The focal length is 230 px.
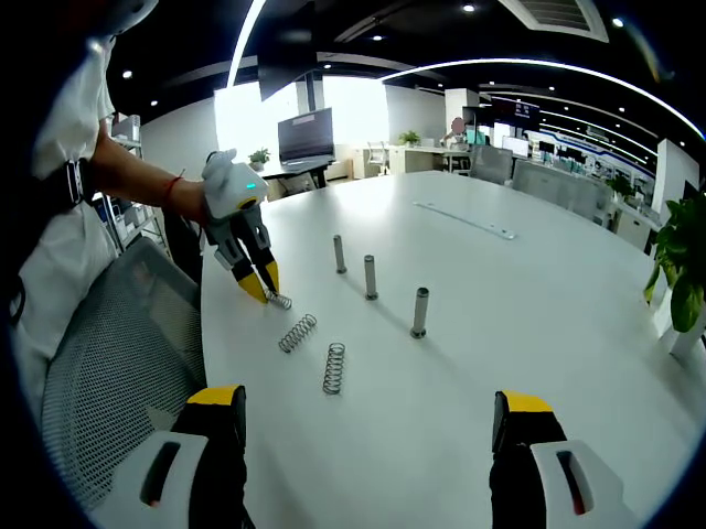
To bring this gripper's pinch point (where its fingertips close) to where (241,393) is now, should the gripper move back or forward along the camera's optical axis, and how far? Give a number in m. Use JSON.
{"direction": "back", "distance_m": 0.050}

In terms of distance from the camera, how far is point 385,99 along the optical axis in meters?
4.079

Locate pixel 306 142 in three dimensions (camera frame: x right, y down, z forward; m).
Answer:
(-0.265, -0.645, 0.925)

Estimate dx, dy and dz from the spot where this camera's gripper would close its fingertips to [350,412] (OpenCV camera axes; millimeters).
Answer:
(-15, 50, 52)

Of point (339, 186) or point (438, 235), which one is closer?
point (438, 235)

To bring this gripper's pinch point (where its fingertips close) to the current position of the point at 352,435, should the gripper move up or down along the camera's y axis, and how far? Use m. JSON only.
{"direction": "down", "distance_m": 0.063}

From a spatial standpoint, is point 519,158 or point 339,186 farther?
point 519,158

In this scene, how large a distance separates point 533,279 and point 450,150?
405.1 centimetres

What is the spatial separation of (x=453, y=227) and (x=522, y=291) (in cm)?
24.0

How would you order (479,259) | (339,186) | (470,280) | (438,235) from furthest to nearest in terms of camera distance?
(339,186), (438,235), (479,259), (470,280)

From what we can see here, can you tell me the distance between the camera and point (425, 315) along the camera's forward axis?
229 mm

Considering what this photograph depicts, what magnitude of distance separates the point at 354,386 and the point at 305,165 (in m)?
0.919

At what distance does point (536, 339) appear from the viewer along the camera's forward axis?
0.215m

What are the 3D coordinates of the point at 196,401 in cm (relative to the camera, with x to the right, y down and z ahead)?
(-5.9, 4.3, 6.0)

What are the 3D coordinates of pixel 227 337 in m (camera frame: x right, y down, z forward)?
(-0.171, 0.071, 0.255)

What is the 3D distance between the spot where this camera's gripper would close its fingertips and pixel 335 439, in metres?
0.077

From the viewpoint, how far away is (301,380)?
0.207 m

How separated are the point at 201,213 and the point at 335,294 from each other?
0.694ft

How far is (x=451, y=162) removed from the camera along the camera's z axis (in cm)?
341.8

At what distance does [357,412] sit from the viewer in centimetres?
17.7

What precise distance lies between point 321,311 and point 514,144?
308.5 cm

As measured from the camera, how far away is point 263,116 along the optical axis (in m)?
3.105

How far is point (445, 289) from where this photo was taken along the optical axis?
0.308 m

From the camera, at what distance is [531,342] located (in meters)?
0.214

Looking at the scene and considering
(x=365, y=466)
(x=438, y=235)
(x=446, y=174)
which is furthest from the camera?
(x=446, y=174)

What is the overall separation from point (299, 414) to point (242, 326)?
0.494ft

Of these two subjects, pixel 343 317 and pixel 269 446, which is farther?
pixel 343 317
